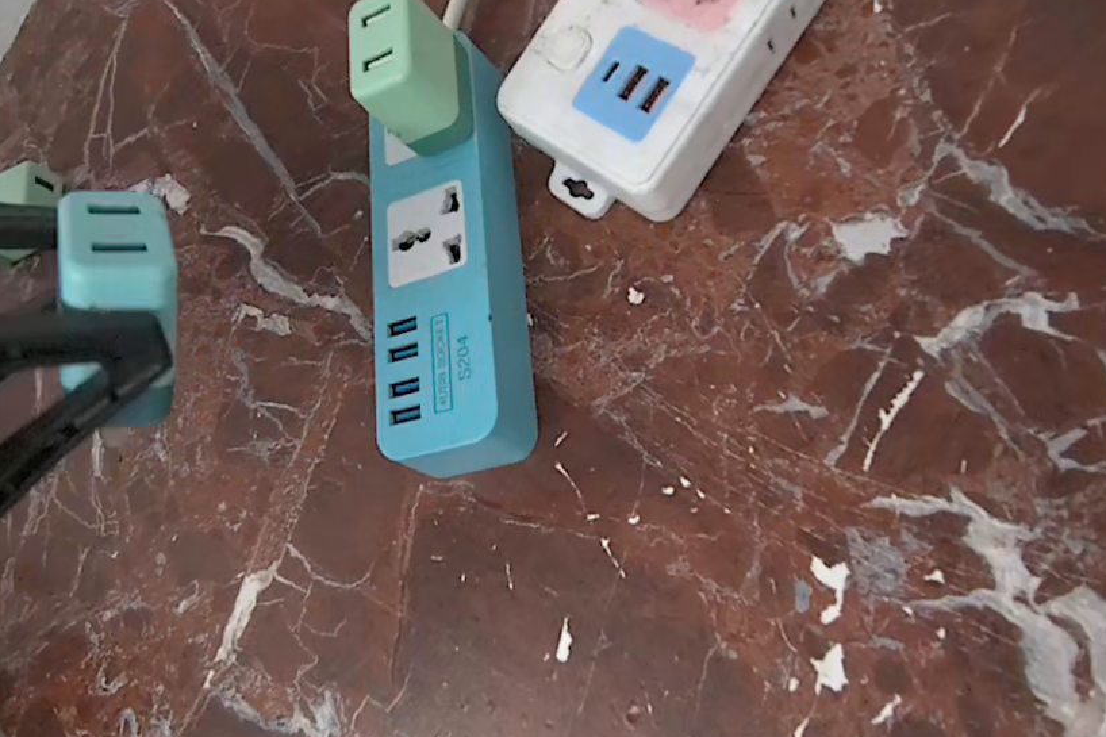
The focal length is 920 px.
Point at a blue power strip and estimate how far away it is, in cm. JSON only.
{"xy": [449, 267], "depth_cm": 33.6}
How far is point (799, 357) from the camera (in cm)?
29.5
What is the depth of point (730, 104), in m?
0.314
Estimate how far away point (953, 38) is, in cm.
30.2
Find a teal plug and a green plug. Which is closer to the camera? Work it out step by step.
Teal plug: pixel (115, 244), depth ≈ 22.4 cm
Green plug: pixel (403, 58), depth ≈ 31.5 cm
Compare the depths: 22.4 < 31.5
Closer: teal plug
